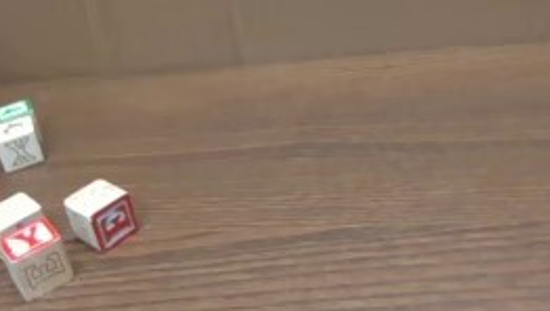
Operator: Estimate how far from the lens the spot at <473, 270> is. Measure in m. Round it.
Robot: Approximately 0.36 meters
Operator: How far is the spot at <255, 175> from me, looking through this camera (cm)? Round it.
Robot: Approximately 48 centimeters
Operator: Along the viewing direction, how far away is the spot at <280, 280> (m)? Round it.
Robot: Approximately 0.38 meters
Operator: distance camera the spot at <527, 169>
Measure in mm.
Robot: Approximately 431 millimeters
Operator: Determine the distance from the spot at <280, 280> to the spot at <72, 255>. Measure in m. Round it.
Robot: Approximately 0.14 meters
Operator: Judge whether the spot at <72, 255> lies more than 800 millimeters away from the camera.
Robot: No
